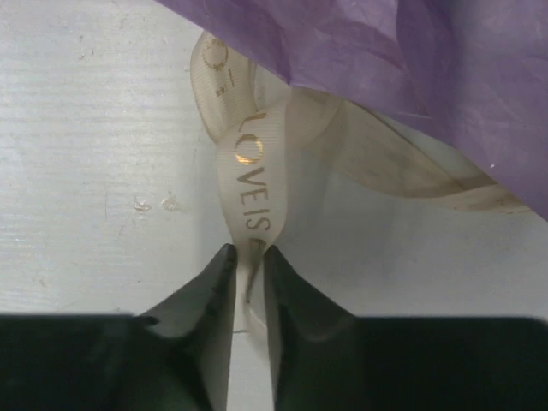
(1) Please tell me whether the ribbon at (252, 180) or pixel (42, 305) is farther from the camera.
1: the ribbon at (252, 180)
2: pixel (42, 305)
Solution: 2
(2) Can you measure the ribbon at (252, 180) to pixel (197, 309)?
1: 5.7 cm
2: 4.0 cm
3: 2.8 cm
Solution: 1
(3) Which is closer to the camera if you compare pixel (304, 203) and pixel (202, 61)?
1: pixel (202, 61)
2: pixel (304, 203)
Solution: 1
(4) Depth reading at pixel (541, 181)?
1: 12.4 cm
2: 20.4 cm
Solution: 1
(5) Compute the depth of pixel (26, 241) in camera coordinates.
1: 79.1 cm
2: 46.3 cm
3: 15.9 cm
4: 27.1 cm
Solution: 3
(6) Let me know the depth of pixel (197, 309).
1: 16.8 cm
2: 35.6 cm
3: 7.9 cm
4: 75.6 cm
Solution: 3
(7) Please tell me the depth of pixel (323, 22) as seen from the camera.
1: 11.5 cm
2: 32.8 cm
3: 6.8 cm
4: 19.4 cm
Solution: 1
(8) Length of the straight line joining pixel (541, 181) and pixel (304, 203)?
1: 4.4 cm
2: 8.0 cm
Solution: 2
